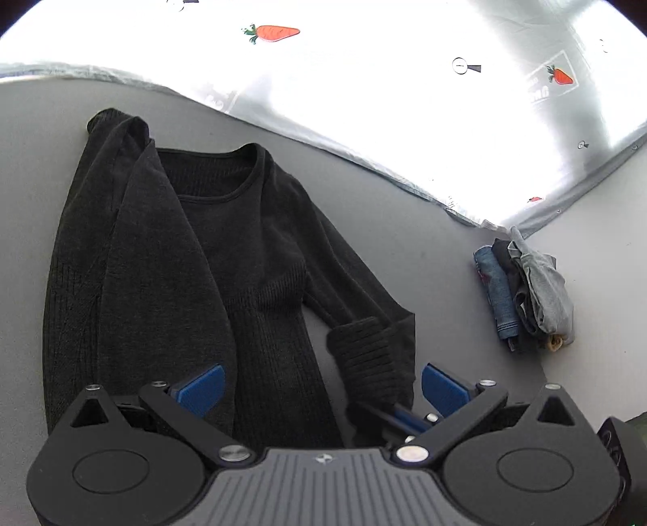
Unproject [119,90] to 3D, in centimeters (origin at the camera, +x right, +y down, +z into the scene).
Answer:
(-29.1, -28.9, 29.4)

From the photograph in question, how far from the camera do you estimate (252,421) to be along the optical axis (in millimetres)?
217

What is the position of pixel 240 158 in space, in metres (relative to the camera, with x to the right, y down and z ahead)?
(-0.102, -0.169, 0.356)

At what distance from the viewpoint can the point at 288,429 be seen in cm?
23.0

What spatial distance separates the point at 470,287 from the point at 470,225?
12.02 inches

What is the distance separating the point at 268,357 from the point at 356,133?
41.6cm

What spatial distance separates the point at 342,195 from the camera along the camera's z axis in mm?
474

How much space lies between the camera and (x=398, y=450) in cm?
6.1

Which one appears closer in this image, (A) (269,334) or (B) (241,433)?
(B) (241,433)

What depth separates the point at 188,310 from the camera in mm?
216

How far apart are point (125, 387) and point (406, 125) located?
0.54 m

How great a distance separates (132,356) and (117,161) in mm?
193

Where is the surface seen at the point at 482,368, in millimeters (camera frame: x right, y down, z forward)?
(302, 145, 501)

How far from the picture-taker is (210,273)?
0.770 ft

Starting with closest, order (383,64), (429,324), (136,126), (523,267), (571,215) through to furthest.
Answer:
(136,126)
(383,64)
(429,324)
(523,267)
(571,215)

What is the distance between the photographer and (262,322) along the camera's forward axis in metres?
0.26

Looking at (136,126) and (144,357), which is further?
(136,126)

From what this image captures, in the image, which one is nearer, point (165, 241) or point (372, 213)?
point (165, 241)

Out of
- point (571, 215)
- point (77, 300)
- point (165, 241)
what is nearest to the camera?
point (77, 300)

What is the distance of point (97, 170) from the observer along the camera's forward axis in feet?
0.69

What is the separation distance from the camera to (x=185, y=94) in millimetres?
356

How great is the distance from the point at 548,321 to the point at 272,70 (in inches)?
26.23

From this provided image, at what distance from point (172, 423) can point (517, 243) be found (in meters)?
0.71
